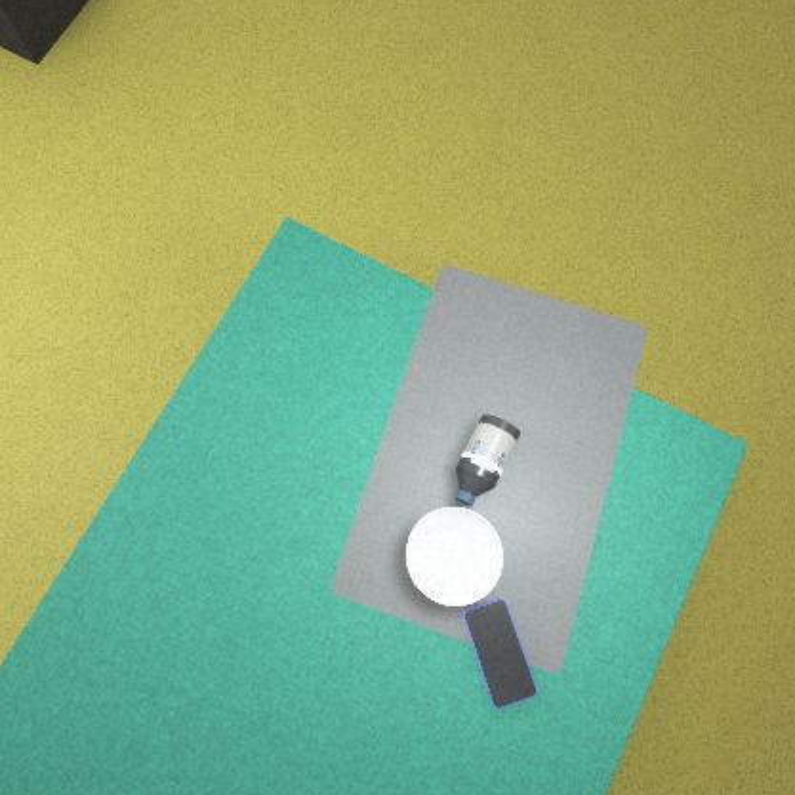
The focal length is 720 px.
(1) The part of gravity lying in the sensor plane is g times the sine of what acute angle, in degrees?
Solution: 15°
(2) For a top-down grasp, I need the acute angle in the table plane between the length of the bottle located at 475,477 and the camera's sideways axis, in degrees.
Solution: 63°
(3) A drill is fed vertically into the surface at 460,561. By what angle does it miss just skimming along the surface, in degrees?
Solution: 90°
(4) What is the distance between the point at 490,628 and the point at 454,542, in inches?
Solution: 5.3 inches
